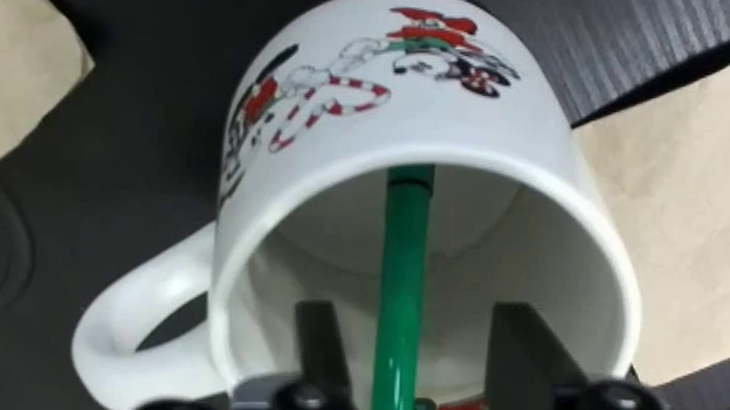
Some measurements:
Which is at less depth: the spot at x=332, y=317 or the spot at x=145, y=110? Reply in plain English. Answer: Between the spot at x=332, y=317 and the spot at x=145, y=110, the one that comes first in depth is the spot at x=332, y=317.
Quick check: how far is the spot at x=149, y=266 from the spot at x=338, y=367? Reply in plain English. Answer: Measured point to point, the spot at x=149, y=266 and the spot at x=338, y=367 are 102 millimetres apart.
Depth reading at the spot at x=1, y=7? Reply in plain English. Answer: The distance from the camera to the spot at x=1, y=7 is 240 millimetres.
How far off is the spot at x=338, y=367 from whoever took this picture? Reply in plain English. Answer: From the look of it, the spot at x=338, y=367 is 138 millimetres from the camera.
Please compute the straight-line distance between the spot at x=1, y=7 and the spot at x=332, y=317. Reply in plain English. Answer: A straight line from the spot at x=1, y=7 to the spot at x=332, y=317 would be 150 millimetres long.
